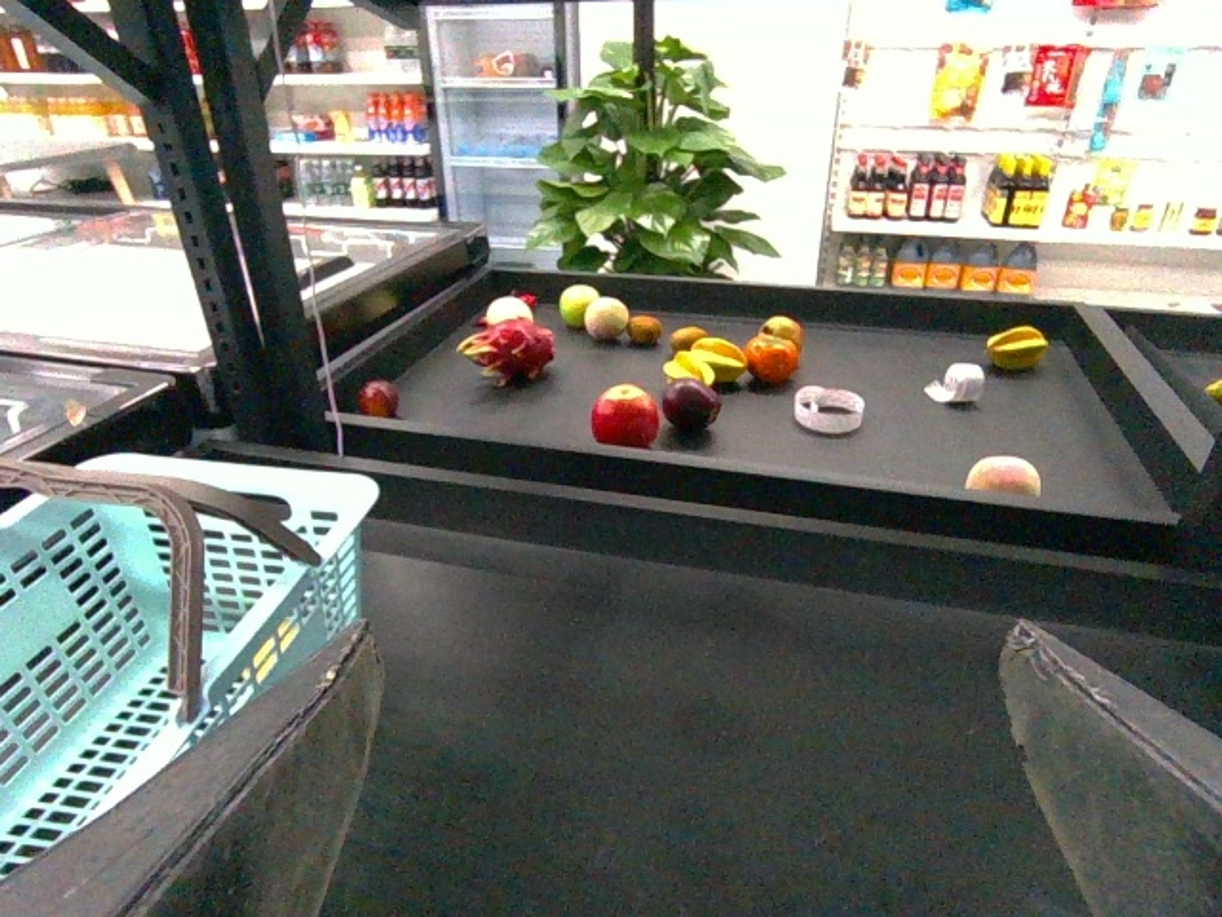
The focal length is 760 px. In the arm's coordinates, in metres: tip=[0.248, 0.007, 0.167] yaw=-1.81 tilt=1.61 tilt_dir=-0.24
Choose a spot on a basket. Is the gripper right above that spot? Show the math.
Basket: at (90, 715)
Spot straight below the gripper: below the image
Error right in the image ≈ -0.047 m
Error up in the image ≈ -0.036 m (as if seen from straight overhead; perspective puts the point's pixel above the landing spot)
Image right, in the arm's axes = (cos(yaw), sin(yaw)) = (cos(-1.81), sin(-1.81)) = (-0.237, -0.972)
Image up, in the arm's axes = (-sin(yaw), cos(yaw)) = (0.972, -0.237)
Move = error right × image right + error up × image up = -0.047 × (-0.237, -0.972) + (-0.036) × (0.972, -0.237) = (-0.024, 0.054) m
Goal = tip + move = (0.248, 0.007) + (-0.024, 0.054) = (0.224, 0.061) m
Length of the move = √((-0.024)² + 0.054²) = 0.059 m
Lined up (within 0.02 m)? 0.059 ≥ 0.02, so no
